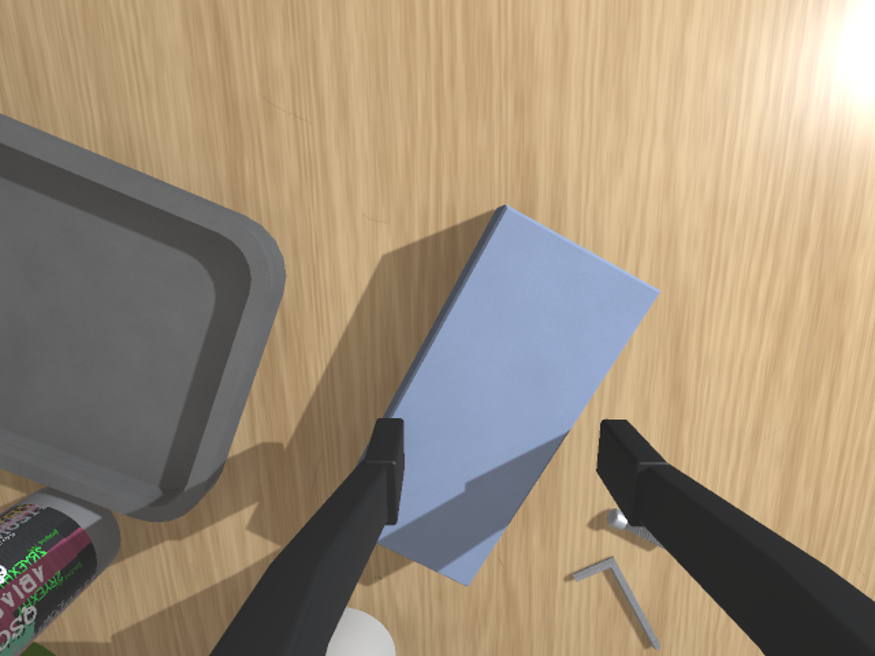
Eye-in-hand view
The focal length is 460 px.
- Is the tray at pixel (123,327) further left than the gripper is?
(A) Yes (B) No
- A
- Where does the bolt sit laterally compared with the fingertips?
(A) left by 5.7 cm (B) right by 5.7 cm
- B
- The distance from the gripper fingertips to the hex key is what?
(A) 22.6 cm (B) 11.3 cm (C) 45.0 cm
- B
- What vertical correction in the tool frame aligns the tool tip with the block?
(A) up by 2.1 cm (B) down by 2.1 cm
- A
